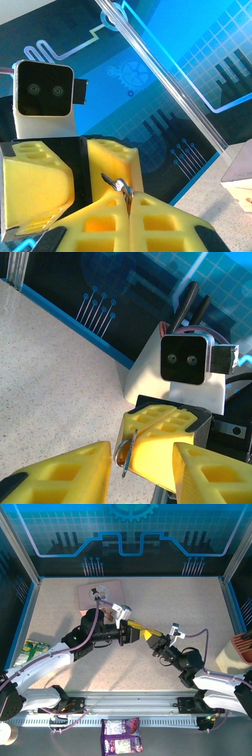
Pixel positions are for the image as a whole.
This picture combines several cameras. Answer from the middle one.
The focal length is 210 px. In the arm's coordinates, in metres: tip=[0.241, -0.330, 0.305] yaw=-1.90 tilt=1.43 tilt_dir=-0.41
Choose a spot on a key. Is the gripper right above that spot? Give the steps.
Key: at (129, 455)
Where the gripper would land: (129, 464)
Gap right in the image: about -0.001 m
Gap up in the image: about 0.004 m
Image right, in the arm's axes = (cos(yaw), sin(yaw)) = (cos(-1.90), sin(-1.90)) = (-0.323, -0.946)
Image up, in the arm's axes = (-sin(yaw), cos(yaw)) = (0.946, -0.323)
Move = gap right * image right + gap up * image up = -0.001 * (-0.323, -0.946) + 0.004 * (0.946, -0.323) = (0.004, 0.000) m
New position = tip + move = (0.241, -0.330) + (0.004, 0.000) = (0.245, -0.330) m
Distance to move = sqrt(0.004^2 + 0.000^2) = 0.004 m
Lined up (within 0.02 m)? 0.004 < 0.02, so yes
